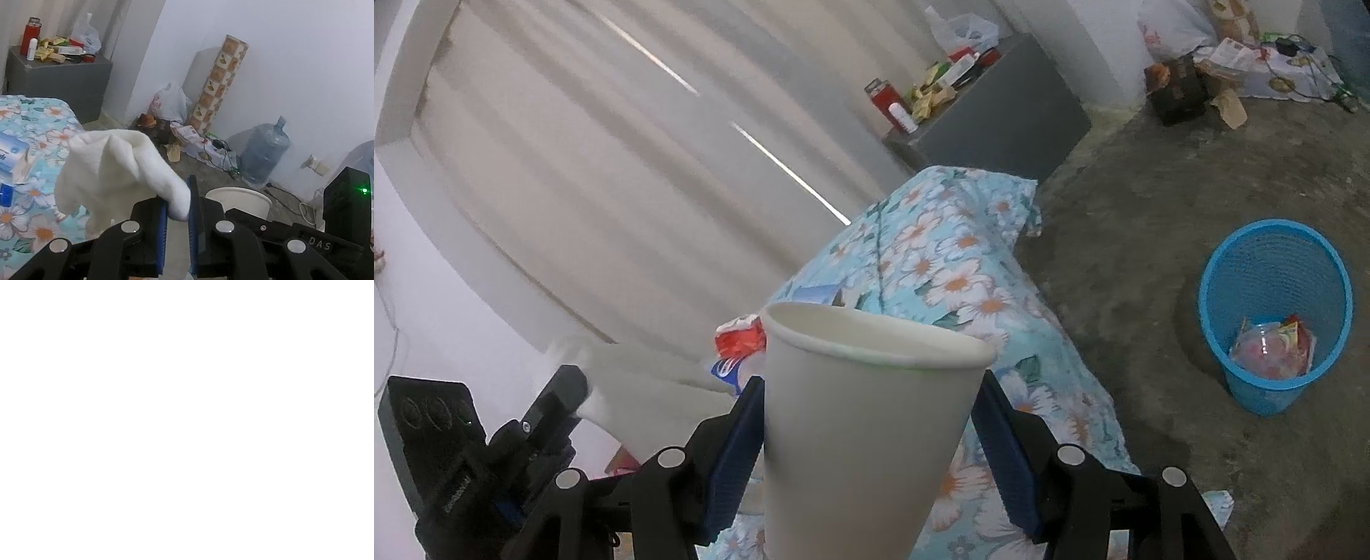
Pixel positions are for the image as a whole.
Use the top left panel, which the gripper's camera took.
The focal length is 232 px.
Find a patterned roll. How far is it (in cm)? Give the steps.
Location: (219, 86)
Edge pixels: (206, 80), (228, 90)
Size in the image = sqrt((228 - 206)**2 + (90 - 80)**2) = 24 px
True size ~ 15.9 cm
Distance from the camera = focal length * true size / size in the image = 232 * 15.9 / 24 = 153.7 cm
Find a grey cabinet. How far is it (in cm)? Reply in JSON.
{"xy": [56, 82], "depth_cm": 98.5}
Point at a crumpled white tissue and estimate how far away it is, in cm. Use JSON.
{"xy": [116, 172], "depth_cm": 9.8}
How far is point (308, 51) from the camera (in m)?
1.320
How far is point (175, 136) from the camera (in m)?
1.439
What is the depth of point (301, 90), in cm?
139.4
